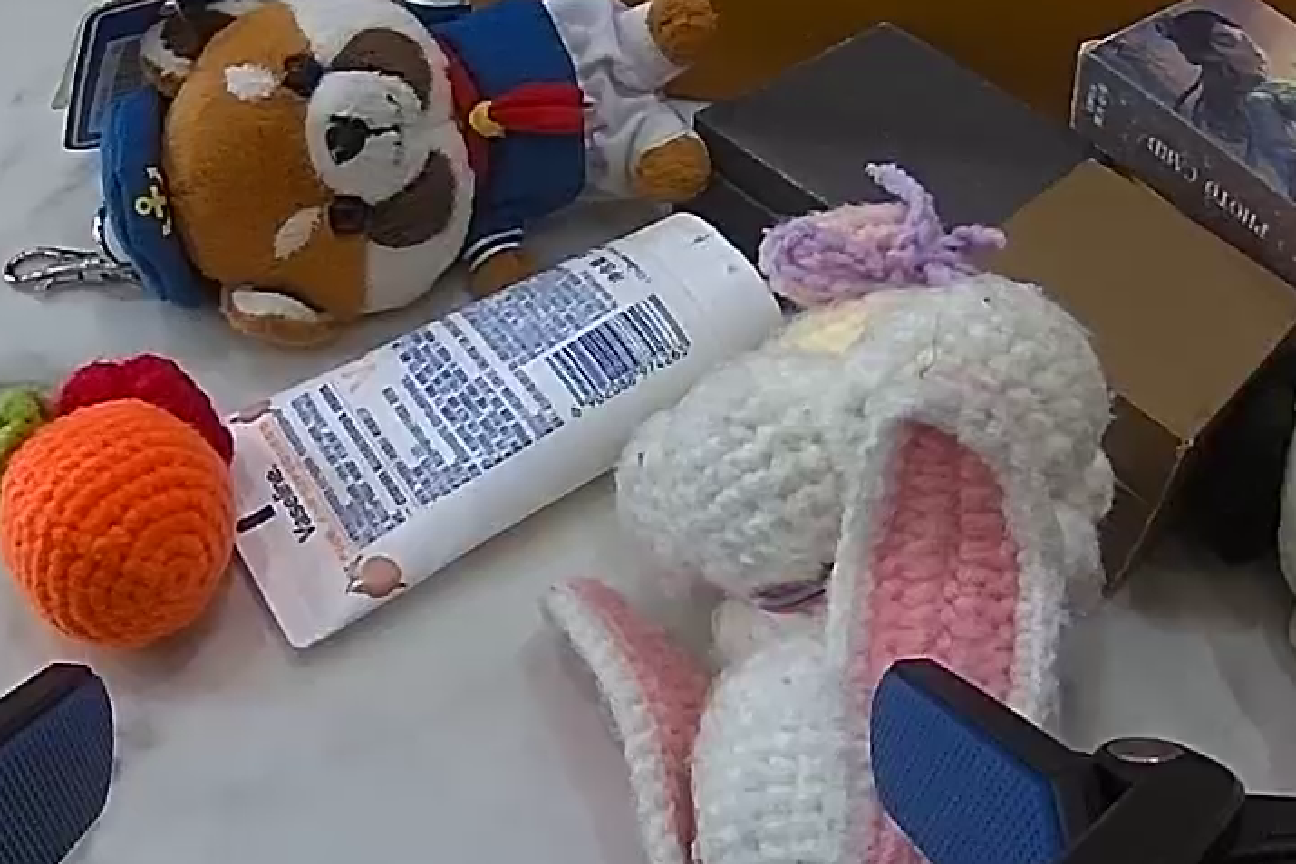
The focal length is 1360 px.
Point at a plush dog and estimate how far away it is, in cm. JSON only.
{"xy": [314, 151], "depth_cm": 26.1}
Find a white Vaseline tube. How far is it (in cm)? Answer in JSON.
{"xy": [425, 446], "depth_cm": 24.9}
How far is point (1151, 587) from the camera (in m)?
0.241
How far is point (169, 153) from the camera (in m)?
0.270
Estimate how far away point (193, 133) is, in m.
0.263
